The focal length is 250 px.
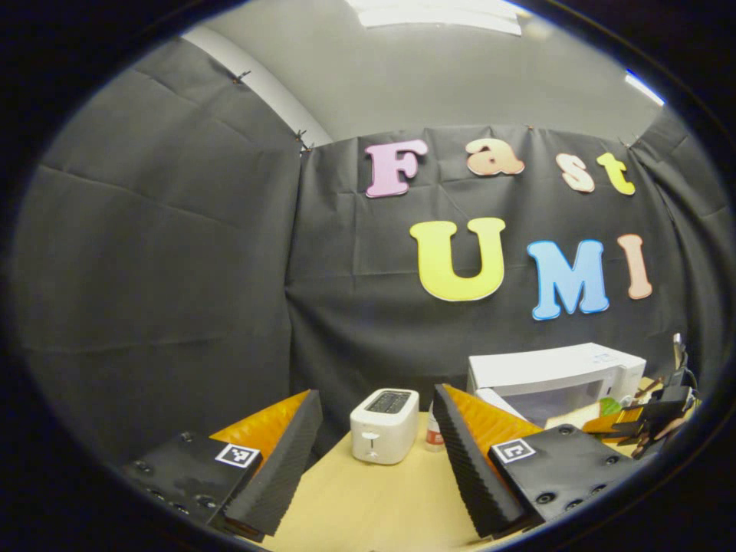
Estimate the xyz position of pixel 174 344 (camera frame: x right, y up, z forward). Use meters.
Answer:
(-0.495, -0.194, 0.456)

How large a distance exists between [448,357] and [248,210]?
0.914m

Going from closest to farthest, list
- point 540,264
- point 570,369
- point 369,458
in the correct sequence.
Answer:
point 570,369 → point 369,458 → point 540,264

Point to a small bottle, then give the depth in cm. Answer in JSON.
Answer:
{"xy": [434, 437], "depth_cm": 47.6}

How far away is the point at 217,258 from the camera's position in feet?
2.106

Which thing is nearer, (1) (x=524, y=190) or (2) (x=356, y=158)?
(1) (x=524, y=190)

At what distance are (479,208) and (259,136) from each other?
0.996 meters

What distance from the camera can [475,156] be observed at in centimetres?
91.8

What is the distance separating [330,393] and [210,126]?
48.43 inches

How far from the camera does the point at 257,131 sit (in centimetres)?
82.3

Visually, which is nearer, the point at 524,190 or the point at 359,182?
the point at 524,190

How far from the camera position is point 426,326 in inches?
31.44

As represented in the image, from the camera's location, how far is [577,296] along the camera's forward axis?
2.170ft

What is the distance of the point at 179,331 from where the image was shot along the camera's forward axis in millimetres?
482

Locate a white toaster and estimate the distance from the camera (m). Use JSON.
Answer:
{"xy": [384, 424], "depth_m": 0.435}

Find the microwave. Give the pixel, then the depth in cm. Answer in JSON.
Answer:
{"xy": [559, 371], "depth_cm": 38.3}

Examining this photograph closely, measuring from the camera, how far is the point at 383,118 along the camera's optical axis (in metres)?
2.115

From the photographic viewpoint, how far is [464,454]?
0.219ft

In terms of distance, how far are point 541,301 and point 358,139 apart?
4.048ft

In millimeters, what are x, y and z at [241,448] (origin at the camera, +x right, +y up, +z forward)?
(-52, -79, 66)
